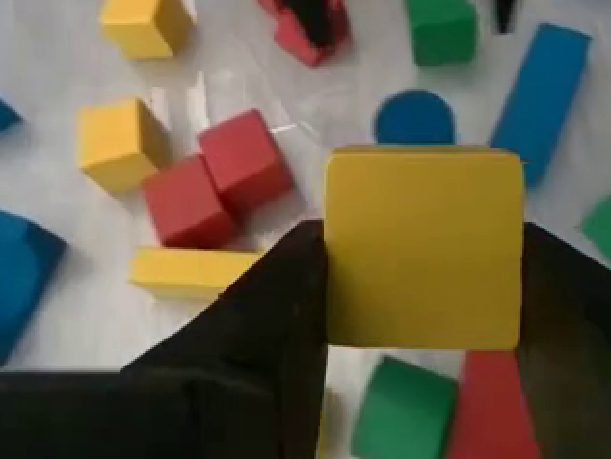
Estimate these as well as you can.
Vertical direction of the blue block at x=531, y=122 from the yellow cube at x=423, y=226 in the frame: up
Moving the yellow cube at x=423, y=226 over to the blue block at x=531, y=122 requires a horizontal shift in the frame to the right.
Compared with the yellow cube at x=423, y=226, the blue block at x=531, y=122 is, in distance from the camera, farther.
